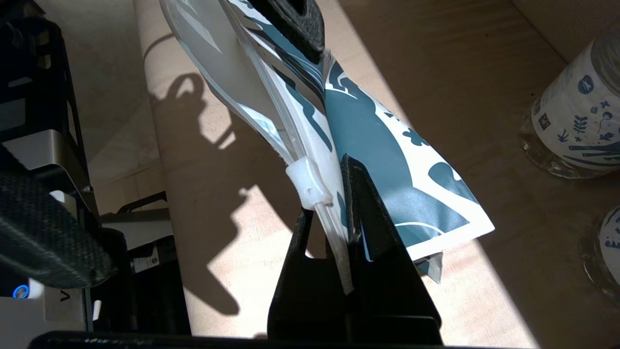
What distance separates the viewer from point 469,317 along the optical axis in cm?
19.5

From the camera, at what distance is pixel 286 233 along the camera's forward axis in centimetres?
22.4

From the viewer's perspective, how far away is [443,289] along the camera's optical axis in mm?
203

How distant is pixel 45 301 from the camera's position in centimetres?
28.0

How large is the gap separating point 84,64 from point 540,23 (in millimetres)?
1652

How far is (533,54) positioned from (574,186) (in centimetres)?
12.5

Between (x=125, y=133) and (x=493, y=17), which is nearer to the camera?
(x=493, y=17)

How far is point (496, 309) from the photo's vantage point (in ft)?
0.64

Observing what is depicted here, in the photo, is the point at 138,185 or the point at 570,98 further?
the point at 138,185

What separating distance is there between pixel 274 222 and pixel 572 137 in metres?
0.20

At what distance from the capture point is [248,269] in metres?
0.21

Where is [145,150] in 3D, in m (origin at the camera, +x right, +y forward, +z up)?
(-0.619, 1.159, 0.084)

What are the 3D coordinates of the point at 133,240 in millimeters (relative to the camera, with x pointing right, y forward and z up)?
(-435, 761, -165)

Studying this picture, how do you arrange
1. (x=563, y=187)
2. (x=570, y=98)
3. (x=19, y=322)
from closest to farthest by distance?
(x=570, y=98) → (x=563, y=187) → (x=19, y=322)

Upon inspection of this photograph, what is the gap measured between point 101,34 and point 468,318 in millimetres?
1774

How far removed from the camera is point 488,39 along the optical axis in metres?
0.28

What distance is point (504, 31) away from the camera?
0.29 meters

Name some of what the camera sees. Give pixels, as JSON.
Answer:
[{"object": "white zip slider", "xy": [308, 183]}]
